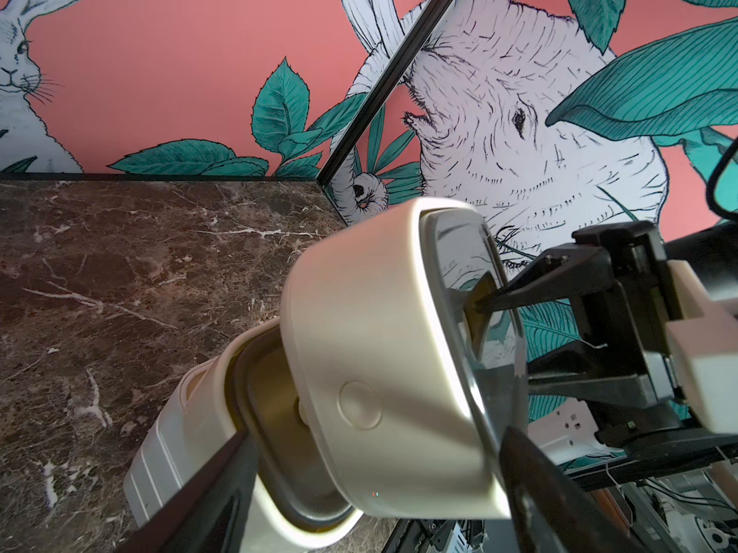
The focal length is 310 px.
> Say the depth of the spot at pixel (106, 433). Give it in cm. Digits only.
35.8
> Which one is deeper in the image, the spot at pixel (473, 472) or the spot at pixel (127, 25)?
spot at pixel (127, 25)
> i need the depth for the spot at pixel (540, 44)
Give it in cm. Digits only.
60.8
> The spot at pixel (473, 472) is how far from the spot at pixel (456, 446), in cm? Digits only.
0.9
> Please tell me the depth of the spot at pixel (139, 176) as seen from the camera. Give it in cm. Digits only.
57.0
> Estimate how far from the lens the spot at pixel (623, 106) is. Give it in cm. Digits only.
55.8
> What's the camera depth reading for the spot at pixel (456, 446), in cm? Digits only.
9.1
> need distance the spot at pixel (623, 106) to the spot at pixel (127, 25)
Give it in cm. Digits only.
81.0
